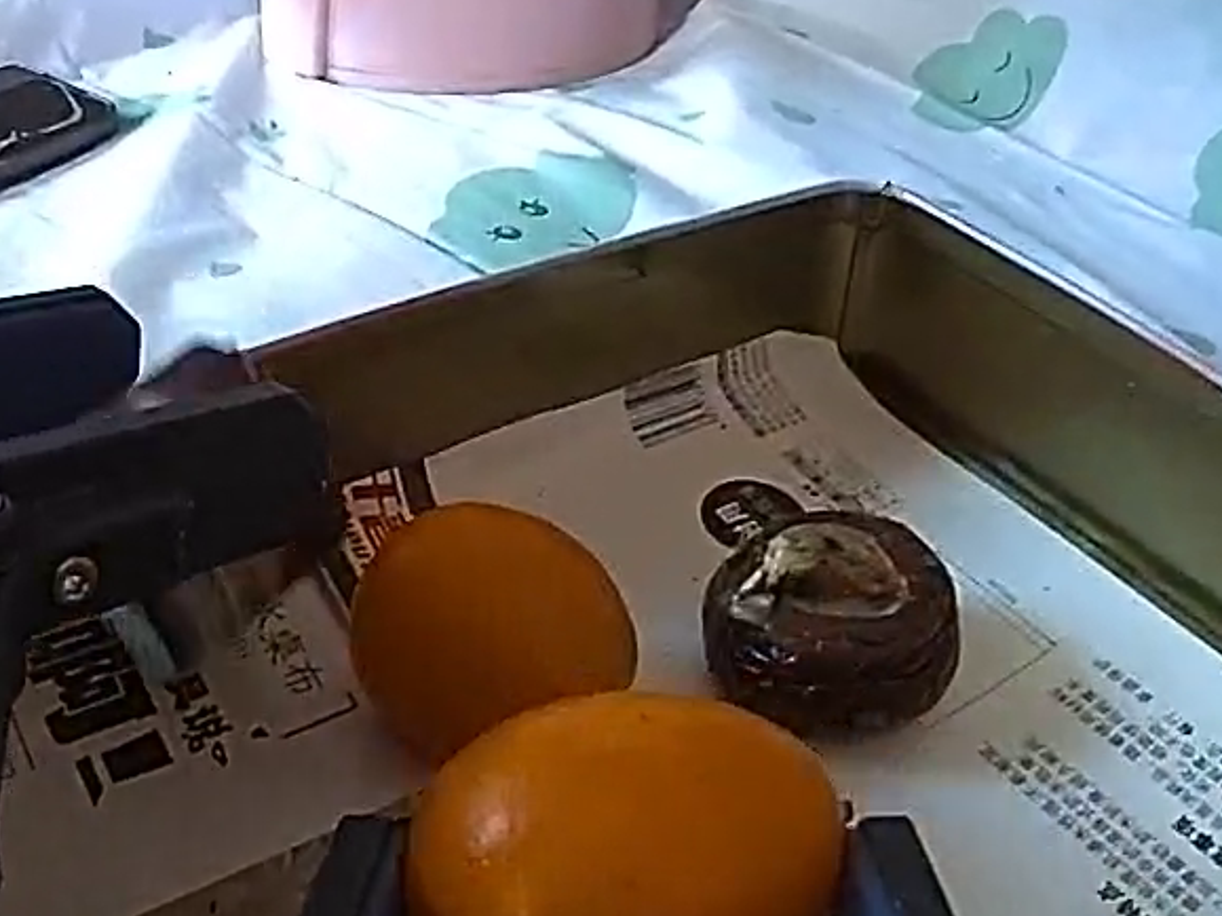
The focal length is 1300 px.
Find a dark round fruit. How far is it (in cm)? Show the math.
Location: (824, 630)
Edges: (703, 623), (959, 623)
Apparent size = 959 - 703 = 256 px
Physical size ~ 3.7 cm
Distance = focal length * physical size / apparent size = 1300 * 3.7 / 256 = 18.8 cm
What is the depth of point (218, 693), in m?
0.186
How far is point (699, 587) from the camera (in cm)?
21.4
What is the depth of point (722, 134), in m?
0.337
